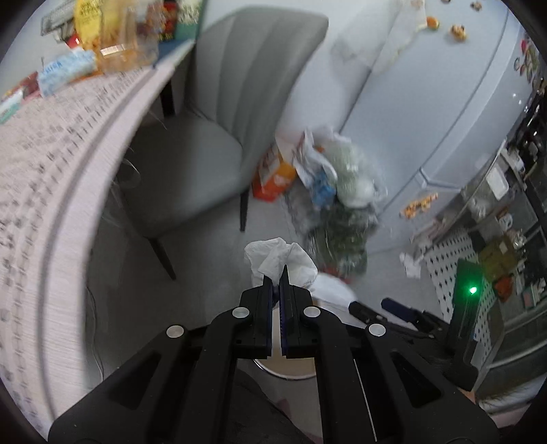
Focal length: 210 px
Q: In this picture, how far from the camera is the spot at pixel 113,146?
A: 0.134m
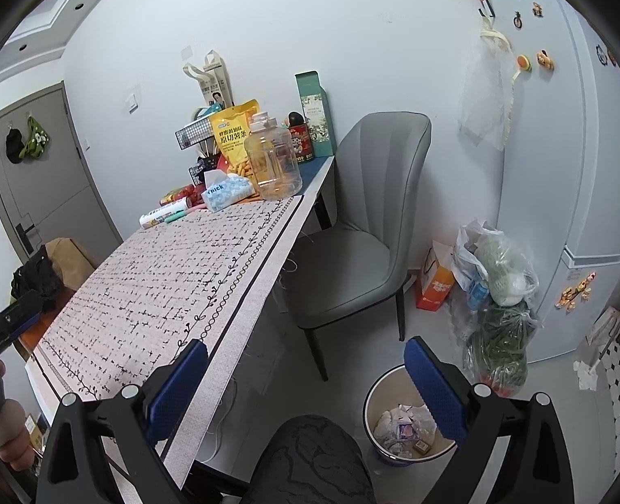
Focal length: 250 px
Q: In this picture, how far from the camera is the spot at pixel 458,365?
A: 0.833m
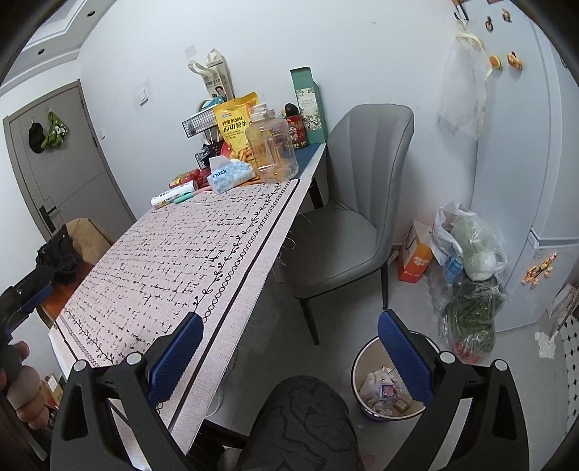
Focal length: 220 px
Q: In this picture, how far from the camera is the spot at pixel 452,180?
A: 0.840m
